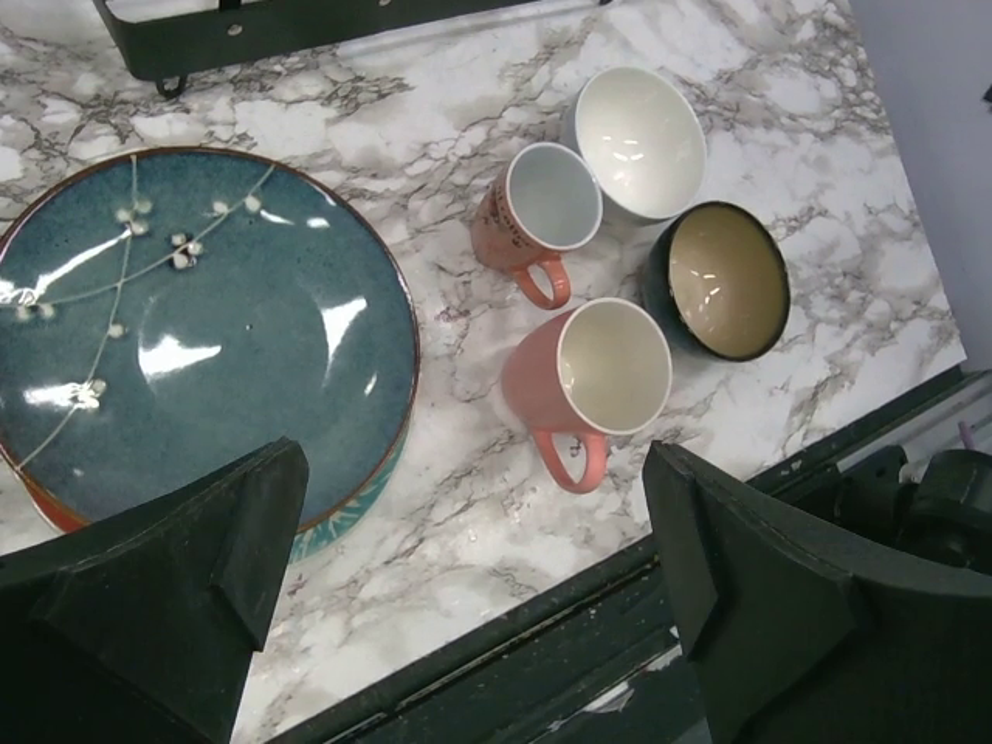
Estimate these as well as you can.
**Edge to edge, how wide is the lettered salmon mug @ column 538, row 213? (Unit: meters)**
approx. 0.070 m

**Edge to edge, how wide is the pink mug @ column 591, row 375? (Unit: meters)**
approx. 0.106 m

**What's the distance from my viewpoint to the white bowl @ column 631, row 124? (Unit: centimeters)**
approx. 48.1 cm

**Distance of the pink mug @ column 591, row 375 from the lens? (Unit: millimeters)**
approx. 435 mm

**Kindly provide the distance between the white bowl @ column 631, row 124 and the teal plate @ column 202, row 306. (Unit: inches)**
approx. 13.7 in

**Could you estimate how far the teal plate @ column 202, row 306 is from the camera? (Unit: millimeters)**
approx. 330 mm

